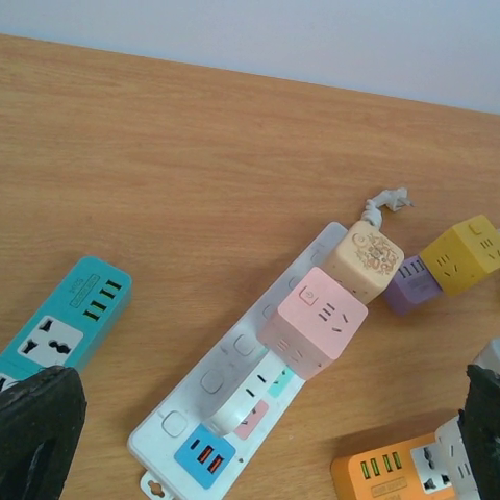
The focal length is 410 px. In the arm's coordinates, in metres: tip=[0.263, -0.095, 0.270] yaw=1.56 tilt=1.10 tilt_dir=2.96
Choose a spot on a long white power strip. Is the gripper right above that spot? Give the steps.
Long white power strip: pixel (172, 440)
Spot straight below the gripper: (163, 481)
Offset right in the image ~ 0.003 m
Offset up in the image ~ 0.026 m
Image right, in the arm's axes = (cos(yaw), sin(yaw)) = (cos(1.56), sin(1.56)) = (0.011, 1.000)
Image up, in the arm's axes = (-sin(yaw), cos(yaw)) = (-1.000, 0.011)
Move = offset right * image right + offset up * image up = 0.003 * (0.011, 1.000) + 0.026 * (-1.000, 0.011) = (-0.026, 0.003) m
New position = tip + move = (0.263, -0.095) + (-0.026, 0.003) = (0.237, -0.092) m
Distance to move = sqrt((-0.026)**2 + 0.003**2) = 0.026 m
Lined up (within 0.02 m)? 0.026 >= 0.02, so no
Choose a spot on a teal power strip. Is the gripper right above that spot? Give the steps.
Teal power strip: pixel (64, 333)
Spot straight below the gripper: (163, 481)
Offset right in the image ~ -0.089 m
Offset up in the image ~ 0.094 m
Image right, in the arm's axes = (cos(yaw), sin(yaw)) = (cos(1.56), sin(1.56)) = (0.011, 1.000)
Image up, in the arm's axes = (-sin(yaw), cos(yaw)) = (-1.000, 0.011)
Move = offset right * image right + offset up * image up = -0.089 * (0.011, 1.000) + 0.094 * (-1.000, 0.011) = (-0.095, -0.088) m
New position = tip + move = (0.263, -0.095) + (-0.095, -0.088) = (0.168, -0.183) m
Distance to move = sqrt((-0.095)**2 + (-0.088)**2) = 0.129 m
Lined up (within 0.02 m)? 0.129 >= 0.02, so no
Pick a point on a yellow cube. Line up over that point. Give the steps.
Yellow cube: pixel (471, 250)
Spot straight below the gripper: (163, 481)
Offset right in the image ~ 0.263 m
Offset up in the image ~ 0.207 m
Image right, in the arm's axes = (cos(yaw), sin(yaw)) = (cos(1.56), sin(1.56)) = (0.011, 1.000)
Image up, in the arm's axes = (-sin(yaw), cos(yaw)) = (-1.000, 0.011)
Move = offset right * image right + offset up * image up = 0.263 * (0.011, 1.000) + 0.207 * (-1.000, 0.011) = (-0.204, 0.265) m
New position = tip + move = (0.263, -0.095) + (-0.204, 0.265) = (0.059, 0.170) m
Distance to move = sqrt((-0.204)**2 + 0.265**2) = 0.334 m
Lined up already (within 0.02 m)? 0.334 >= 0.02, so no
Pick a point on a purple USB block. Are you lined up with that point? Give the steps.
Purple USB block: pixel (413, 286)
Spot straight below the gripper: (163, 481)
Offset right in the image ~ 0.233 m
Offset up in the image ~ 0.193 m
Image right, in the arm's axes = (cos(yaw), sin(yaw)) = (cos(1.56), sin(1.56)) = (0.011, 1.000)
Image up, in the arm's axes = (-sin(yaw), cos(yaw)) = (-1.000, 0.011)
Move = offset right * image right + offset up * image up = 0.233 * (0.011, 1.000) + 0.193 * (-1.000, 0.011) = (-0.190, 0.235) m
New position = tip + move = (0.263, -0.095) + (-0.190, 0.235) = (0.073, 0.140) m
Distance to move = sqrt((-0.190)**2 + 0.235**2) = 0.302 m
Lined up (within 0.02 m)? 0.302 >= 0.02, so no
